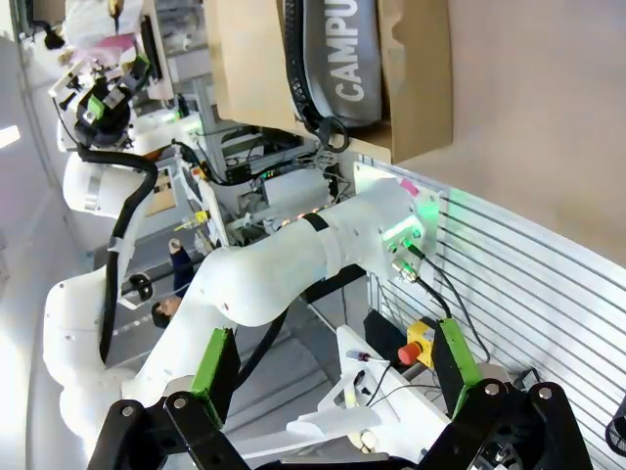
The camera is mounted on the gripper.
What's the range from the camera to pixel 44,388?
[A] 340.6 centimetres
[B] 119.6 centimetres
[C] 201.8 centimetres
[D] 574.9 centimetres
[C]
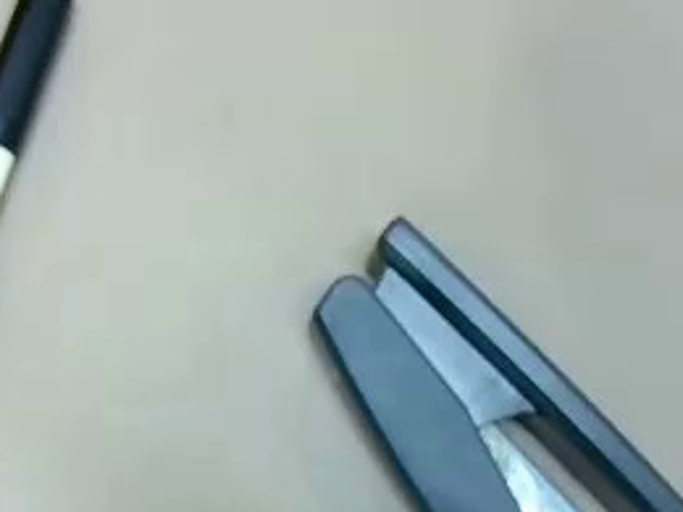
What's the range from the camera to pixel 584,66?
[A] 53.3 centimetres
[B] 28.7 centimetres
[B]
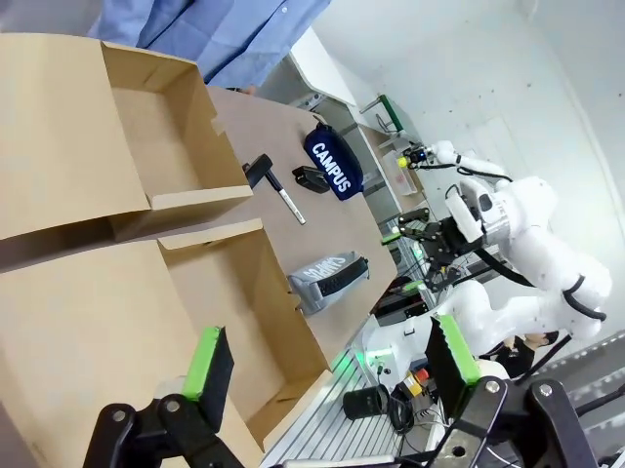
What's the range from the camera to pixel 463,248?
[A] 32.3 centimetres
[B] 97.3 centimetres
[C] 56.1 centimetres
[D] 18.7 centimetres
[C]
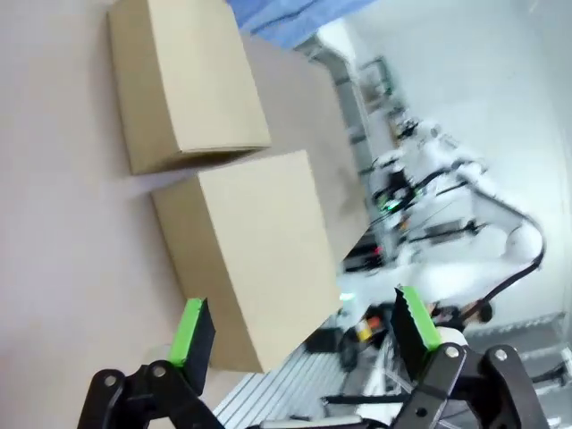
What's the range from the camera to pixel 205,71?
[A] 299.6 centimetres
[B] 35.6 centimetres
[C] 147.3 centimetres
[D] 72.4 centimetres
[B]
